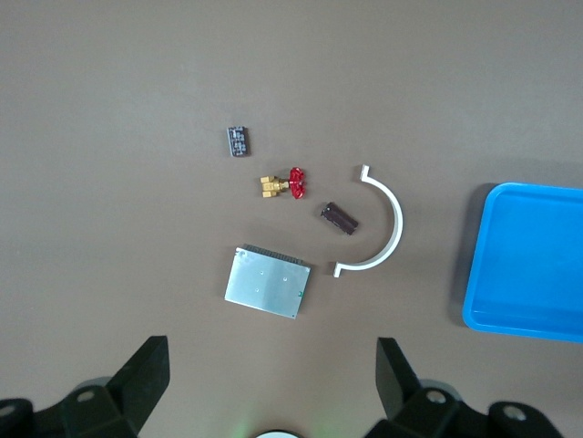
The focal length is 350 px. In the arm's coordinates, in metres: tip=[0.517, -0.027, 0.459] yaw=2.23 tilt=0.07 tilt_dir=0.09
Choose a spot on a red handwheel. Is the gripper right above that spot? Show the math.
Red handwheel: at (296, 173)
Where the gripper would land: (298, 219)
Offset right in the image ≈ -0.001 m
Offset up in the image ≈ 0.080 m
Image right, in the arm's axes = (cos(yaw), sin(yaw)) = (cos(2.23), sin(2.23)) = (-0.612, 0.790)
Image up, in the arm's axes = (-sin(yaw), cos(yaw)) = (-0.790, -0.612)
Move = offset right × image right + offset up × image up = -0.001 × (-0.612, 0.790) + 0.080 × (-0.790, -0.612) = (-0.063, -0.050) m
New position = tip + move = (0.517, -0.027) + (-0.063, -0.050) = (0.454, -0.077) m
Distance to move = √((-0.063)² + (-0.050)²) = 0.080 m
Lined up (within 0.02 m)? 0.080 ≥ 0.02, so no
